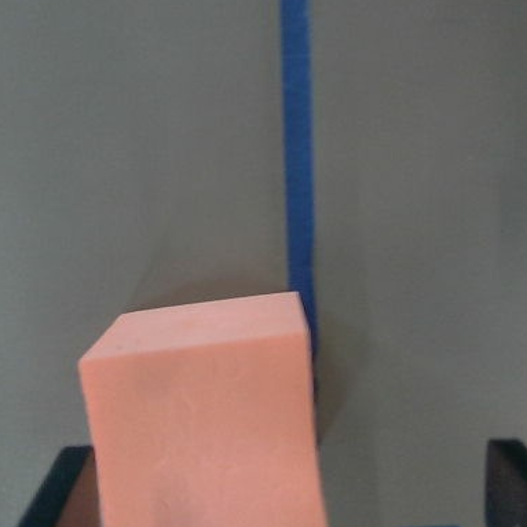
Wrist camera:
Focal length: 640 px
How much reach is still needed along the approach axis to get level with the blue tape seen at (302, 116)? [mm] 62
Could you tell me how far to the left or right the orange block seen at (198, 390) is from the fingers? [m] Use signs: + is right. -0.02
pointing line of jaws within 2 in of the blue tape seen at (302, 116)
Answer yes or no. No.
